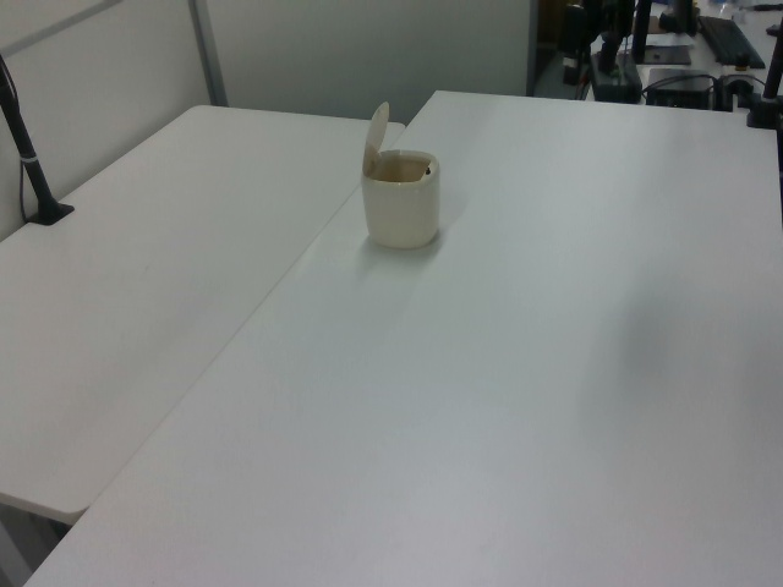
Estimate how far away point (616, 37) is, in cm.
102.6
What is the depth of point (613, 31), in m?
1.018
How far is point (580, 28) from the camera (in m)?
0.945
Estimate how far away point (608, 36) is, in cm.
104.4
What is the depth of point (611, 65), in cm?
105.4
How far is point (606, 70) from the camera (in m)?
1.062
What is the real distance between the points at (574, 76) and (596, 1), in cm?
9.5
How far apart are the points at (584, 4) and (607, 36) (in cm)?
10.0
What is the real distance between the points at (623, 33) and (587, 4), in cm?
11.2
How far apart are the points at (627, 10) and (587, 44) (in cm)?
10.3
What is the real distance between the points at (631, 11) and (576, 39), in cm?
13.7
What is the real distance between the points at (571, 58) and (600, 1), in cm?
7.5
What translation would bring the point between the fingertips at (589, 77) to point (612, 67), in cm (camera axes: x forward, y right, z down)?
1.7, 3.7, -1.9
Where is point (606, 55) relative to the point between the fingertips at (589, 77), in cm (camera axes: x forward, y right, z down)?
1.6, 2.8, -3.6
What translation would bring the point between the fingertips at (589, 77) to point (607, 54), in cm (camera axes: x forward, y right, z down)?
1.4, 3.0, -3.7
